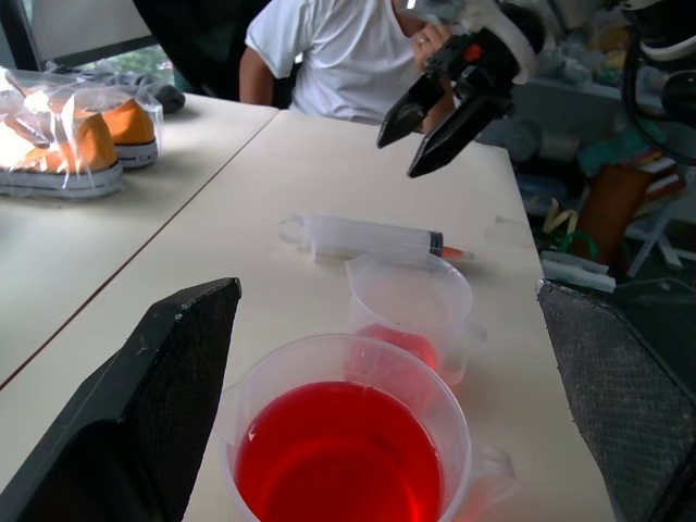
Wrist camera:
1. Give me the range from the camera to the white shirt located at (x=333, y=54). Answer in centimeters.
93.8
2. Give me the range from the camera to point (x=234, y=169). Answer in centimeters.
52.5
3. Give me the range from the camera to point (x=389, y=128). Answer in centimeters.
36.8
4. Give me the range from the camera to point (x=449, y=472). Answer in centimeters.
17.0
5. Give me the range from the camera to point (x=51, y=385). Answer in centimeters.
26.2
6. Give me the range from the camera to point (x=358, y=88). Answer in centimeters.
97.6
